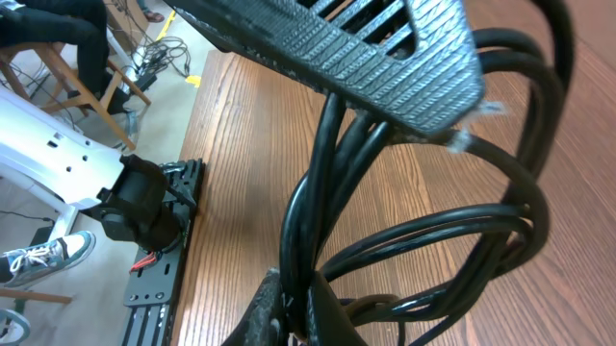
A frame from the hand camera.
[INFO] depth to the spot at <598, 240>: 383 millimetres.
[INFO] nearer the camera, the spot at <328, 34> or the spot at <291, 165>: The spot at <328, 34>.
[INFO] the spot at <348, 81> camera depth: 61 millimetres.
[INFO] measured depth of the spot at <182, 92>: 2424 millimetres.
[INFO] depth reading for the spot at <233, 78>: 735 millimetres.
